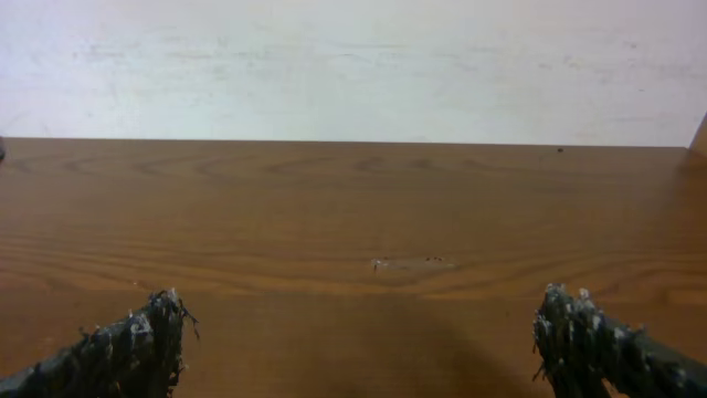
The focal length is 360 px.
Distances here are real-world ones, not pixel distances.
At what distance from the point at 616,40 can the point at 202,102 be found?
650mm

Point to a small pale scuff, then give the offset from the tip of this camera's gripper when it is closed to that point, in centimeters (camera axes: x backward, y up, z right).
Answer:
(409, 263), offset (-26.7, -3.2, 6.0)

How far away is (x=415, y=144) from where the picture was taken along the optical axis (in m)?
0.61

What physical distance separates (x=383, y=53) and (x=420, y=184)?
0.21 meters

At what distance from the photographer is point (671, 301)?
32.0 centimetres

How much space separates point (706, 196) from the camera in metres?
0.48

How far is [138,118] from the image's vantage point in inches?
23.93

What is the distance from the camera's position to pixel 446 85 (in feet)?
1.86

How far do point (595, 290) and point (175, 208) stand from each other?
0.47 metres

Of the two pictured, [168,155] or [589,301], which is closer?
[589,301]

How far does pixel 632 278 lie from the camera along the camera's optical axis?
0.34 m

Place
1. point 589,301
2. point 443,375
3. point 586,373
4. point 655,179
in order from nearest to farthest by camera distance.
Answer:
point 586,373 < point 443,375 < point 589,301 < point 655,179

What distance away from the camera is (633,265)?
35.9 cm

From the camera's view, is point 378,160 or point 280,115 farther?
point 280,115

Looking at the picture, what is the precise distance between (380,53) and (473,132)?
20.3 centimetres

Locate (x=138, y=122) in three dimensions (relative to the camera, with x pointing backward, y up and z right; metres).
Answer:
(-0.610, 0.129, -0.363)

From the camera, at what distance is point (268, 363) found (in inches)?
10.53

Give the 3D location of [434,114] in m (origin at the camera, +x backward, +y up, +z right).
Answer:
(-0.592, 0.137, 0.140)
